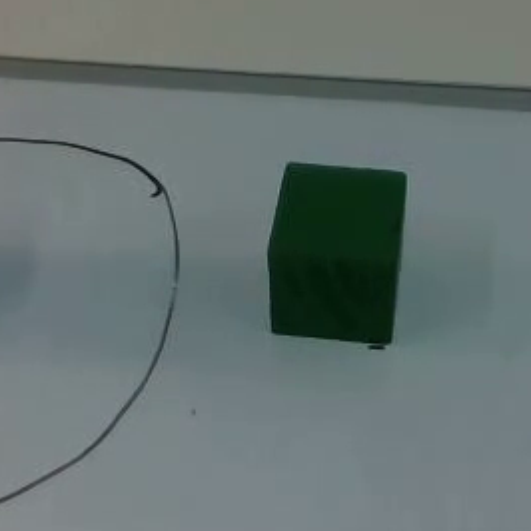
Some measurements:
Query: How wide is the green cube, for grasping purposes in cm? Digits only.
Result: 4.8
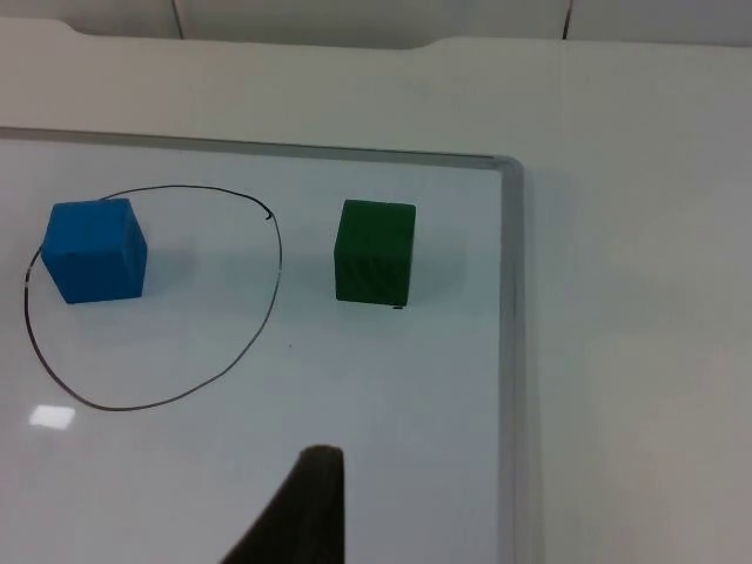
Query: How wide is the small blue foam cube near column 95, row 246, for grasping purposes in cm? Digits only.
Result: 7.1
